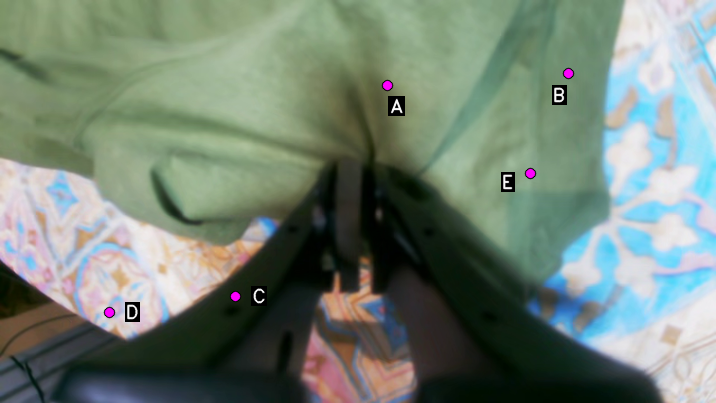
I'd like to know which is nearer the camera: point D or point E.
point E
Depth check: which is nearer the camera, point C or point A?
point C
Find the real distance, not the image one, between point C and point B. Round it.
5 inches
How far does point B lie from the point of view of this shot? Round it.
4 inches
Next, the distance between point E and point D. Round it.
11 inches
